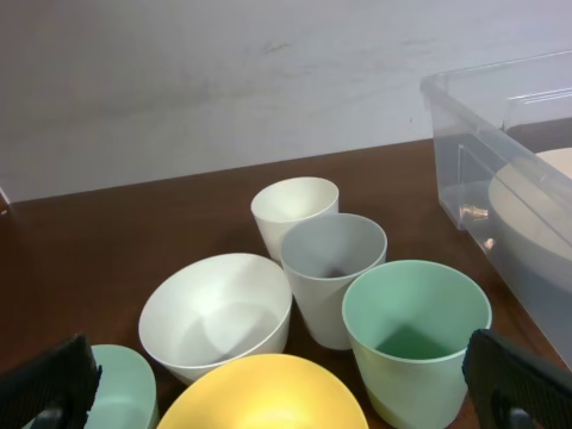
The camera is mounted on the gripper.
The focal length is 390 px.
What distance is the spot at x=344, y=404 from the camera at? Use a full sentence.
The range from the camera to the spot at x=344, y=404 is 21.0 cm.
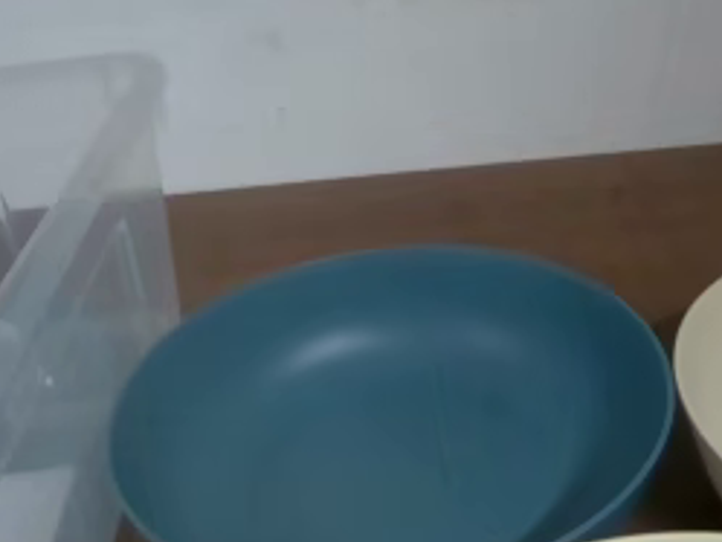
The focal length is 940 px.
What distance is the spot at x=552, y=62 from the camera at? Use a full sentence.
The range from the camera to the spot at x=552, y=62 is 58.2 cm.
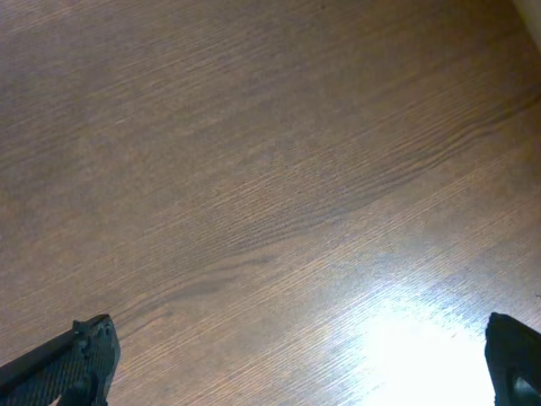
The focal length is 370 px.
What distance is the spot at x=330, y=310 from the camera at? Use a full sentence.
The range from the camera to the spot at x=330, y=310 is 33.2 cm.
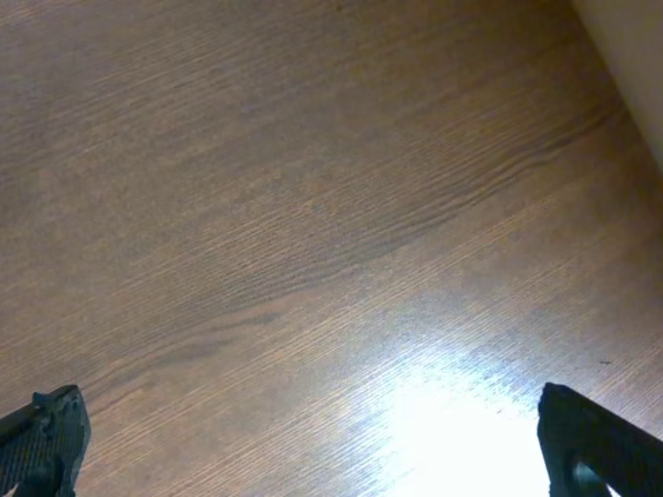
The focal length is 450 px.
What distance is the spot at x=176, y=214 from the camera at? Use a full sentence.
The range from the camera to the spot at x=176, y=214 is 31.8 cm.
